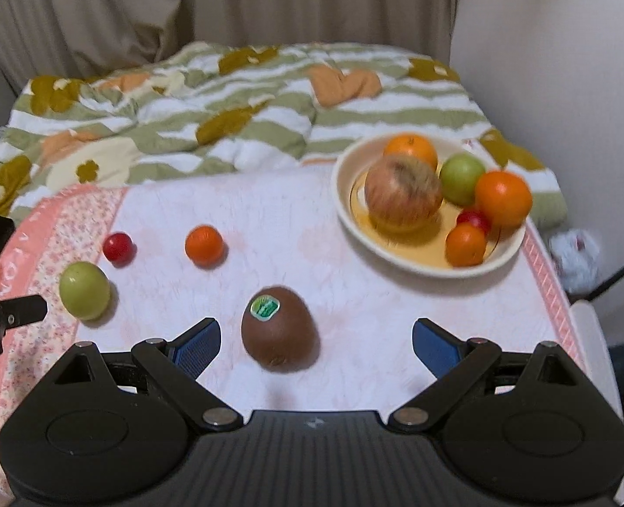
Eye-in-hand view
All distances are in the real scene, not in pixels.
The distance separating point (167, 105) and point (131, 307) is roughly 74.2 centimetres.
Relative to the camera, point (131, 307) sits at a depth of 26.8 centimetres.
Seen from the camera, point (167, 105) lies at a depth of 79.1 centimetres.
Seen from the camera, point (228, 55) lies further off than point (124, 378) by about 92.7 centimetres.
